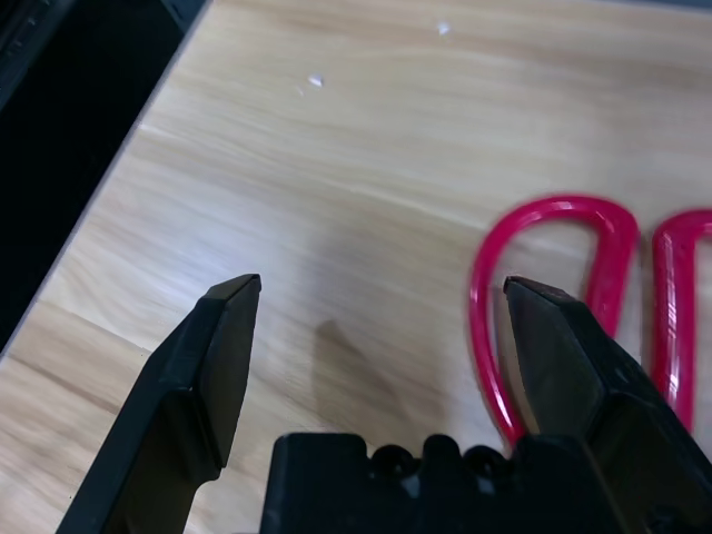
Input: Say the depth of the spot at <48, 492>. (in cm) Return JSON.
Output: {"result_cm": 13.7}
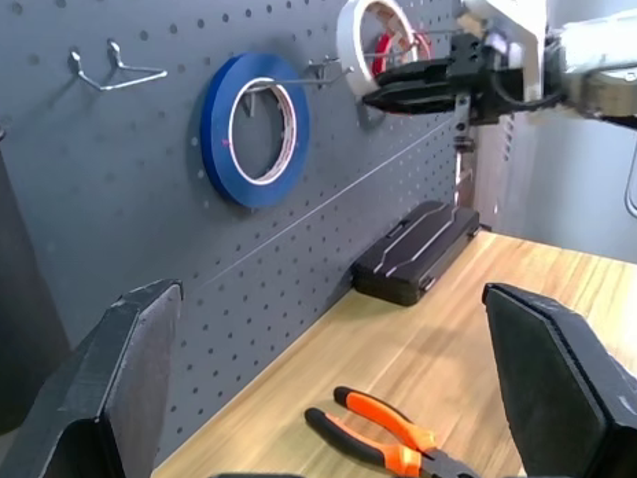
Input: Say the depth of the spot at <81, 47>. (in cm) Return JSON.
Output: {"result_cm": 30.1}
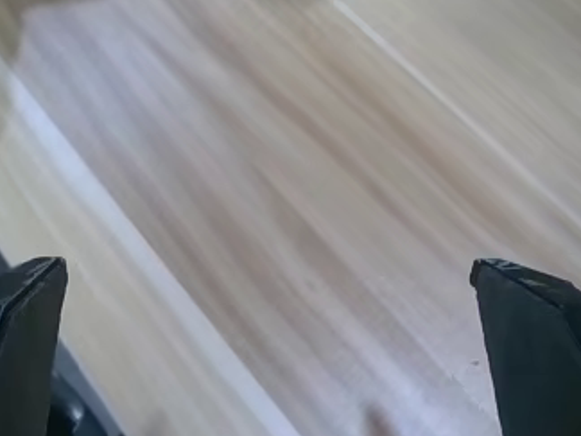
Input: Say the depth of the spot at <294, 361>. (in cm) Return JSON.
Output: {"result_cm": 27.2}
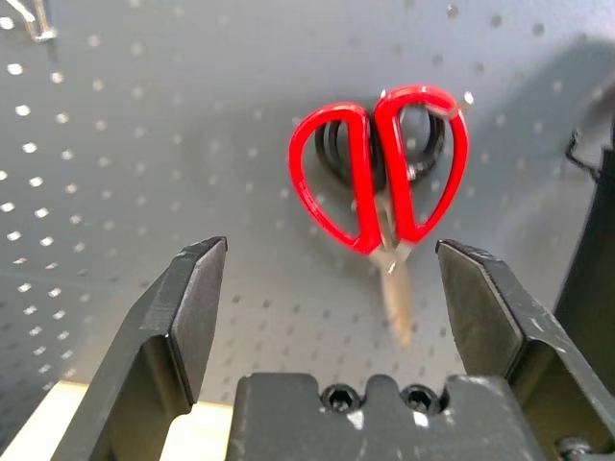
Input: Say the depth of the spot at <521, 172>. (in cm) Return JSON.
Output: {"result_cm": 24.0}
